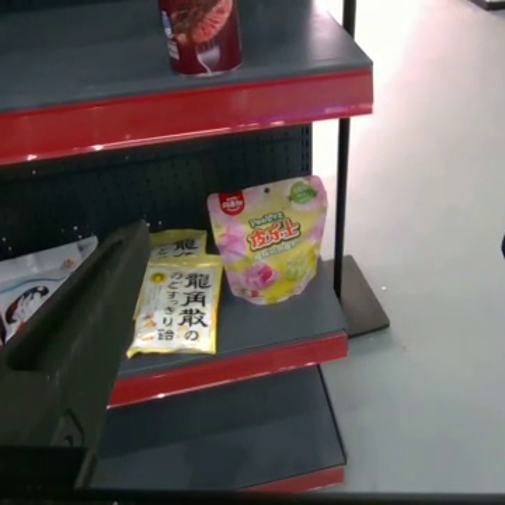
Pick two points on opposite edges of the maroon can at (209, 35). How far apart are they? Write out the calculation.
Physical size ≈ 5.9 cm
Endpoints: (167, 39), (238, 33)
Size in the image = √((238 - 167)² + (39 - 33)²) = 71 px
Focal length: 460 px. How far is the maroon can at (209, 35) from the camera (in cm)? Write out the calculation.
Distance = focal length × physical size / size in the image = 460 × 5.9 / 71 = 38.2 cm
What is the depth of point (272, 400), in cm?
106.8
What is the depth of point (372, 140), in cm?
195.9
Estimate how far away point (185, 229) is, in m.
0.877
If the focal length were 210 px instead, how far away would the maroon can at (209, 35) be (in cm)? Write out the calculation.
Distance = focal length × physical size / size in the image = 210 × 5.9 / 71 = 17.5 cm
